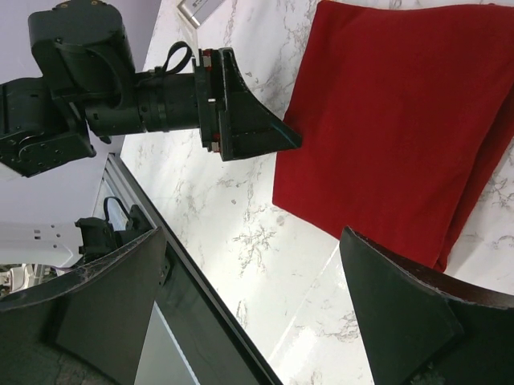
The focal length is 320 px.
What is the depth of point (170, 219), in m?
0.590
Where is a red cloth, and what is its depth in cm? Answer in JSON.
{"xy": [400, 110], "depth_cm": 27.5}
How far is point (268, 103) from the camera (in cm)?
41.7
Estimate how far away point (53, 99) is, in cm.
26.0
